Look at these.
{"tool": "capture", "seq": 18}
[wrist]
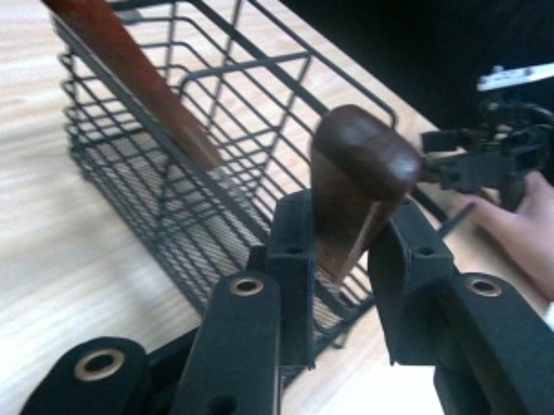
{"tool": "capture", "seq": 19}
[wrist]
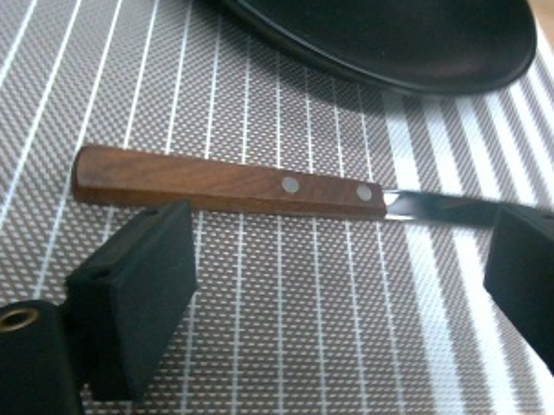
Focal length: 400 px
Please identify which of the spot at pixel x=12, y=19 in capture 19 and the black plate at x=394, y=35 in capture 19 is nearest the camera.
spot at pixel x=12, y=19 in capture 19

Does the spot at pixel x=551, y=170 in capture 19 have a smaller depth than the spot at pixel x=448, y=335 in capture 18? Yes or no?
No

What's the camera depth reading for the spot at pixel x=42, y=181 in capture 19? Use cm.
11.8

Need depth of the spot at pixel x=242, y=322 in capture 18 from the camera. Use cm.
6.3

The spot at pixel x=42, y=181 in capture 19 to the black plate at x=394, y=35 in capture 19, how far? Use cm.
16.5

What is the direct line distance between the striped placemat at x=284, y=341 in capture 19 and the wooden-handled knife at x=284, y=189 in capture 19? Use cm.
4.6

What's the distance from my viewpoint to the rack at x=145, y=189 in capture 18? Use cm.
29.8

